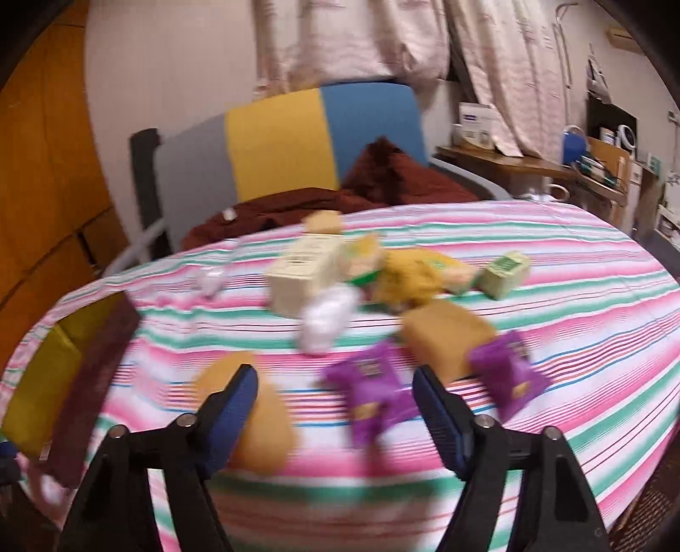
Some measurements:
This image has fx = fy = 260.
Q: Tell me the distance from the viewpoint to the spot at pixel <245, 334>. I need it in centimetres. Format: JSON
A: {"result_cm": 25.2}
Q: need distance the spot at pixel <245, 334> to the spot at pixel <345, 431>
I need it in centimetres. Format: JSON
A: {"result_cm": 14.4}
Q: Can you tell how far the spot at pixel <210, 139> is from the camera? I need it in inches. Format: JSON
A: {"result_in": 31.8}
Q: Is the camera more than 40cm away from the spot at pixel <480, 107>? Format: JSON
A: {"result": true}
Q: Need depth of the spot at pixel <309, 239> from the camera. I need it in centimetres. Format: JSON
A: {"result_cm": 29.6}
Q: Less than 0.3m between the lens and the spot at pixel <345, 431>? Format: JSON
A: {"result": true}
